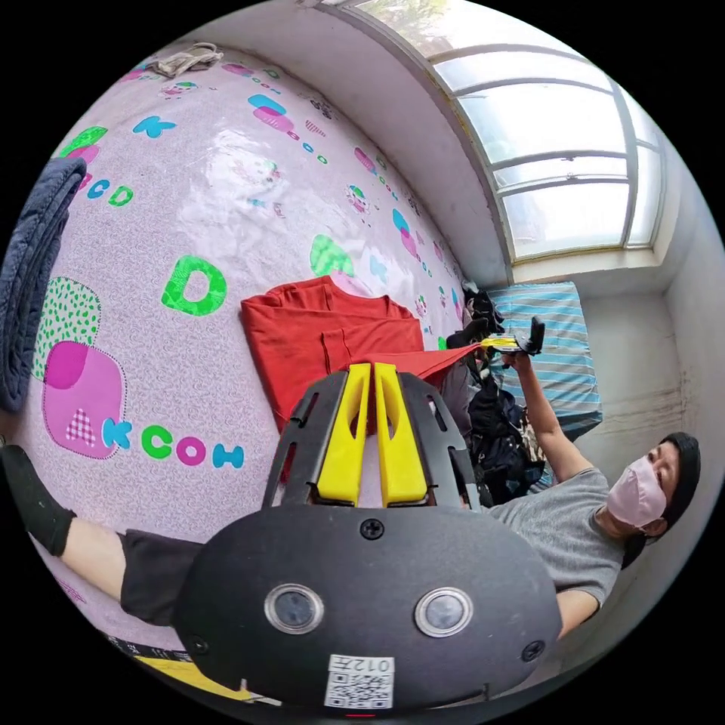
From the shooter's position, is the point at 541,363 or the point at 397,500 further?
the point at 541,363

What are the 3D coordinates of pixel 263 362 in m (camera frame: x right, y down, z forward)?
(-0.154, -0.008, 0.296)

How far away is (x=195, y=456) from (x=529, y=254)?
8.225 feet

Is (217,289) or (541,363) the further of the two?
(541,363)

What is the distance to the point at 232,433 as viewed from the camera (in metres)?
0.252

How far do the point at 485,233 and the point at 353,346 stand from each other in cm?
147.8

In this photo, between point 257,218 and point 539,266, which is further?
point 539,266

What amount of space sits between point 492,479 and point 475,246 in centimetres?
159.7

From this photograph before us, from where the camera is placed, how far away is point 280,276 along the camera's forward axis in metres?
0.336

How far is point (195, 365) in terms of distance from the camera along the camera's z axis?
22.2 centimetres

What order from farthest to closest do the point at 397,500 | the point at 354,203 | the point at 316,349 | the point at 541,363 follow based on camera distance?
the point at 541,363 > the point at 354,203 > the point at 316,349 > the point at 397,500

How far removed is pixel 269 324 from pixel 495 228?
160.6 cm

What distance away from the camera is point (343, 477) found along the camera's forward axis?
6.6cm

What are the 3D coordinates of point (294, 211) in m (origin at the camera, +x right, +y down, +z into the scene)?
(-0.153, -0.328, 0.363)

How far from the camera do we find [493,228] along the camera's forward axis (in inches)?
44.70

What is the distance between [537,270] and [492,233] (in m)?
0.778

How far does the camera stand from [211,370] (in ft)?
0.778

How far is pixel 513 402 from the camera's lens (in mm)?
1177

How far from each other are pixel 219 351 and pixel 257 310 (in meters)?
0.081

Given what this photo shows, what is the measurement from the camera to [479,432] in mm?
857

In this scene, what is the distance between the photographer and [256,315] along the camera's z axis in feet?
0.927

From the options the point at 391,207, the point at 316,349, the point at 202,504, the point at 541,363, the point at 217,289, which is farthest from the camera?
the point at 541,363

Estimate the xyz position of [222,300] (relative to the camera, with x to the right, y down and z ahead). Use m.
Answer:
(-0.206, -0.095, 0.254)
